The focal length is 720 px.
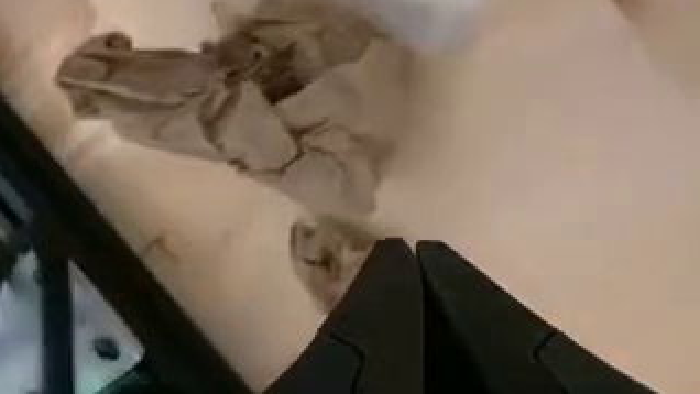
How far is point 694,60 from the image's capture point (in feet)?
0.484

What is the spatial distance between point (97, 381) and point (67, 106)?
0.297 ft

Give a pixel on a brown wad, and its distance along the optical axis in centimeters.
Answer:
[241, 97], 14.9 centimeters

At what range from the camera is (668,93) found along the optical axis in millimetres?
153

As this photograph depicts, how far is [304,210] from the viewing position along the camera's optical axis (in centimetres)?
20.8

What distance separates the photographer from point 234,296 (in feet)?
0.775

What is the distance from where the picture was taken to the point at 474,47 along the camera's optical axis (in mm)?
165

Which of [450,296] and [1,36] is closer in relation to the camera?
[450,296]

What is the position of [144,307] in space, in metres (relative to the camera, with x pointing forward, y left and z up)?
(0.241, 0.069, -0.036)

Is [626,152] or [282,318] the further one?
[282,318]

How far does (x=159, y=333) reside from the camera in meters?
0.241

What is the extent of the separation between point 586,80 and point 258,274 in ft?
0.389

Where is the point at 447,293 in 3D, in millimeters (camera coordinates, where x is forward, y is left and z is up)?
(85, -11, -11)

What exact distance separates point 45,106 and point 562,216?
166 mm

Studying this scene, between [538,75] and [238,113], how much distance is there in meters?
0.069

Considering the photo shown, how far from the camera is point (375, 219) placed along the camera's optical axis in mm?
199

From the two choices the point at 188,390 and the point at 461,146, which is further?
the point at 188,390

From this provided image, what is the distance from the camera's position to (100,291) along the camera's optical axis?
0.234 m
